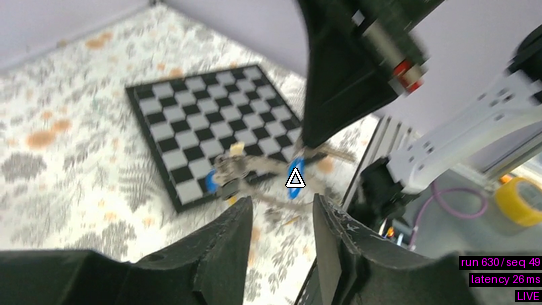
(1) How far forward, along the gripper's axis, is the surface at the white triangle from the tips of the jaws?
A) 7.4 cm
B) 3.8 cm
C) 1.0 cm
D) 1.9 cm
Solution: A
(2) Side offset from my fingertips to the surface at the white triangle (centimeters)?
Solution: right 0.9 cm
